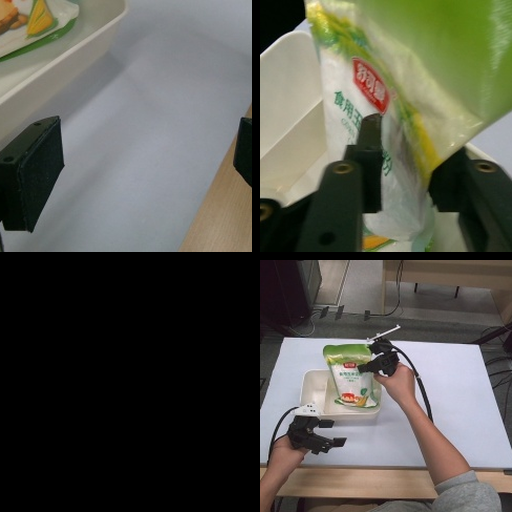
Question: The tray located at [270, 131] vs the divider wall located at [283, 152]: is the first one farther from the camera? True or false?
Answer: true

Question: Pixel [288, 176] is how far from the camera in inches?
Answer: 9.5 inches

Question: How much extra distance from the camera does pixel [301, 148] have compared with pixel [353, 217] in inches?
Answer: 7.0 inches

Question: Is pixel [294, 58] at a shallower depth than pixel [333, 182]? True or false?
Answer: false

